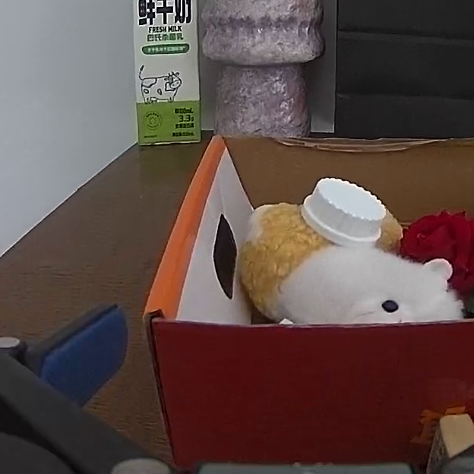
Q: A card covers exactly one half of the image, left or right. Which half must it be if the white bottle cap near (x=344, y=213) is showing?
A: left
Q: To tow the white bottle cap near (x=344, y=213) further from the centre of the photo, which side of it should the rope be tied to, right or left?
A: right
